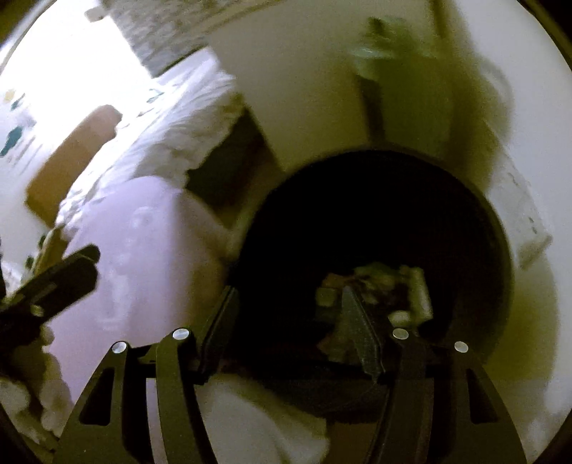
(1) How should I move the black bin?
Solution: Hold it by the rim and keep it upright so that the items inside don't spill.
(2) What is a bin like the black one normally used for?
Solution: Holding trash
(3) For this photo, is the black round bin located at x=375, y=214 or point x=303, y=71 closer to the camera? Answer in a sentence.
Solution: It's the black round bin located at x=375, y=214.
(4) How far off is the green jug-like appliance located at x=404, y=89 from whoever took this picture? Tell me briefly.
Solution: Close to 274 millimetres.
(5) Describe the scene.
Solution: A dark gripper is held above a round black bin with a few small items at the bottom. A surface with a pale lilac cover is on the left, with a crumpled whitish material behind it. A blurry greenish object stands near a pale wall in the background.
(6) In terms of depth, which comes first from the camera: point x=240, y=151 or point x=162, y=248? Answer in a sentence.
Solution: Point x=162, y=248 is closer.
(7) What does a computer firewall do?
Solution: Filters network traffic
